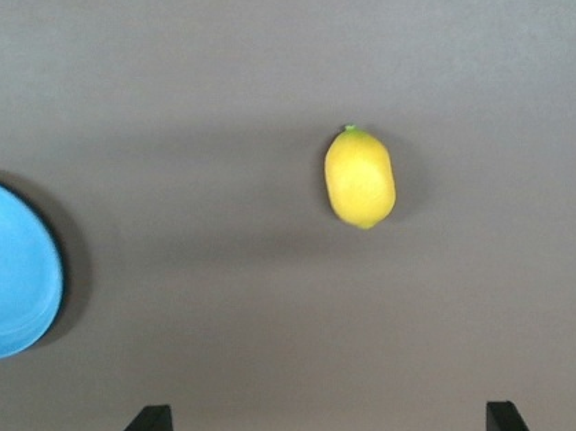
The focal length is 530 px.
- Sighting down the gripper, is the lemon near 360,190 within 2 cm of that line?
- No
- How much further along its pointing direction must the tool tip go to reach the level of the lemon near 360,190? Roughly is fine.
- 0.29 m
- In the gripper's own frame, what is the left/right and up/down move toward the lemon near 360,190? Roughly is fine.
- 0.01 m to the right / 0.05 m up
